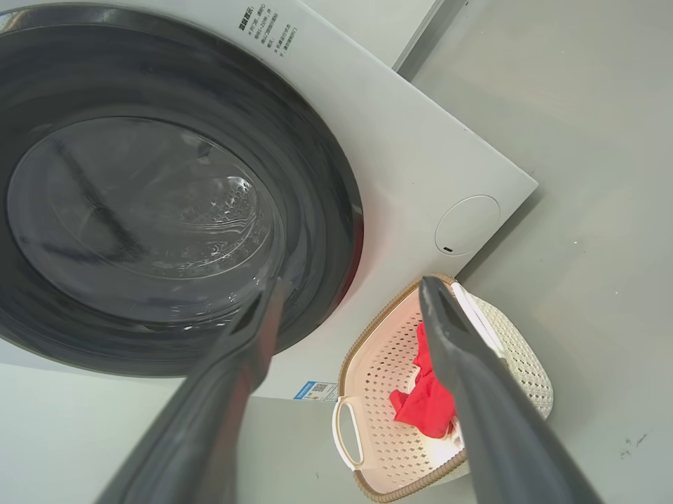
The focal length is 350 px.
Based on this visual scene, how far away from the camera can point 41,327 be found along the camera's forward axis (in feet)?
1.522

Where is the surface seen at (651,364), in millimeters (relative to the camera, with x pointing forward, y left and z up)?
(341, -349, -124)

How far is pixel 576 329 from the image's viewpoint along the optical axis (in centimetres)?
42.4

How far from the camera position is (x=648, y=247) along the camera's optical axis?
0.385 meters

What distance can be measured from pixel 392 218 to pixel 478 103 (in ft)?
1.462

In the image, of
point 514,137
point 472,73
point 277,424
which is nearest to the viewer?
point 514,137

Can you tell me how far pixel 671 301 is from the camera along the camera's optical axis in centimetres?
34.7

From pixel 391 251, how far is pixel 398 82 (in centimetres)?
22.7

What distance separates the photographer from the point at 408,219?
19.55 inches

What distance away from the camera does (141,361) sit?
53.5 centimetres

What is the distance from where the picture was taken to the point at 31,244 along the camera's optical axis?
16.42 inches

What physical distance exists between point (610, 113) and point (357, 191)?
0.399m

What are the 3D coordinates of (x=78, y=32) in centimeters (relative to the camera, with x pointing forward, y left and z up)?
(29.7, 20.6, 17.6)

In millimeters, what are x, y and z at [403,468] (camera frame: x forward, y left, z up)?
(492, -100, -329)

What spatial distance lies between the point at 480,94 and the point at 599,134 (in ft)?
1.069

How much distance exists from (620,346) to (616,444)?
112 mm

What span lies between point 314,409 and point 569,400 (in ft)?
2.240

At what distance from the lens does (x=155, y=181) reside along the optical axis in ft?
1.434

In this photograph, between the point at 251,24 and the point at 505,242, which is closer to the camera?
the point at 251,24

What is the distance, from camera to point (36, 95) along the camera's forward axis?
1.061ft

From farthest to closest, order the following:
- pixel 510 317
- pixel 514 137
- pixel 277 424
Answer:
pixel 277 424
pixel 514 137
pixel 510 317

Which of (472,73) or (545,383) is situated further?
(472,73)
